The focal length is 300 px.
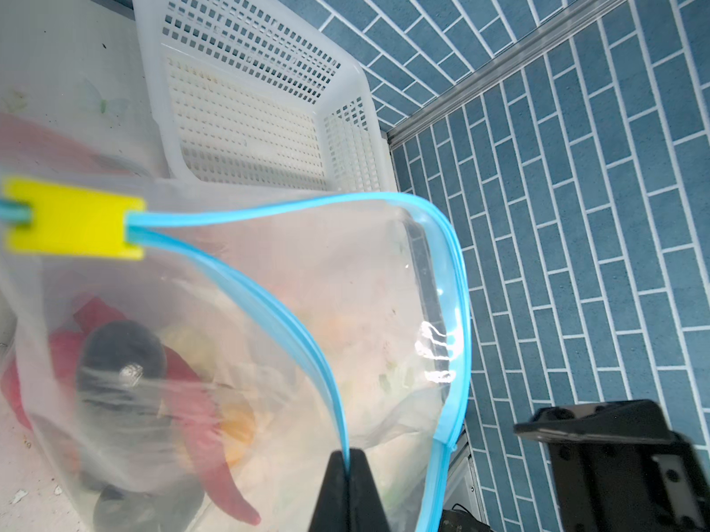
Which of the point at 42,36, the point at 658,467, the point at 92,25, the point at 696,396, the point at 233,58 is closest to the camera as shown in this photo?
the point at 658,467

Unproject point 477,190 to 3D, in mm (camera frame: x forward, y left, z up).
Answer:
(713, -281, 157)

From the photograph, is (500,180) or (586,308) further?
(500,180)

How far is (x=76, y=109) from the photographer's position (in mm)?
310

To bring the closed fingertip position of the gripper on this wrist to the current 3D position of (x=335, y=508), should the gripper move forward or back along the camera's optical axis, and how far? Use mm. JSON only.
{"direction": "back", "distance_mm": 25}

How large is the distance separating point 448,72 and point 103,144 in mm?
623

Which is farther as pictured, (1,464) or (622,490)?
(1,464)

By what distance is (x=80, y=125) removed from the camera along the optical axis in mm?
309

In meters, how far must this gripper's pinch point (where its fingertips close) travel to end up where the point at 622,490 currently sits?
0.168

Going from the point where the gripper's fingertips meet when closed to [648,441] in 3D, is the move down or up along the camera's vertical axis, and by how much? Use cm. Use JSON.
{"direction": "down", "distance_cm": 2.4}

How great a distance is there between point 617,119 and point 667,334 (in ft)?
1.168

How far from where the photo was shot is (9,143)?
26.6 cm

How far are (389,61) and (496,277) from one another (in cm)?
47.2

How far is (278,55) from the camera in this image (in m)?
0.463

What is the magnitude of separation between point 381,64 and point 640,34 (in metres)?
0.421

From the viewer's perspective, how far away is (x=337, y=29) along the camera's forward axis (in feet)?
1.617

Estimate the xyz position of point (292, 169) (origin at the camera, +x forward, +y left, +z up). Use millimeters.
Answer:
(507, 106, 147)

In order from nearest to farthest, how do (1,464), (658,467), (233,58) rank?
(658,467)
(1,464)
(233,58)

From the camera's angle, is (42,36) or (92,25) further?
(92,25)

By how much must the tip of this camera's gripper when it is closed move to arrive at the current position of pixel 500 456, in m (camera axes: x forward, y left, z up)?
(0.611, -0.355, -0.373)

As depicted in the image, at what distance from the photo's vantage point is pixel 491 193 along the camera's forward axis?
0.694 metres

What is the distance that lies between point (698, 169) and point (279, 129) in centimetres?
66.3

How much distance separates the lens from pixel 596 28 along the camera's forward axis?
571mm

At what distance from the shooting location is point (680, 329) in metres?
0.508

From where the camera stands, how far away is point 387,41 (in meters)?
0.539

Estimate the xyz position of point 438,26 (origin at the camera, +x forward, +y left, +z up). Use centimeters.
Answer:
(53.7, -13.8, 37.2)

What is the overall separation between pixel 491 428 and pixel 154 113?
0.838 m
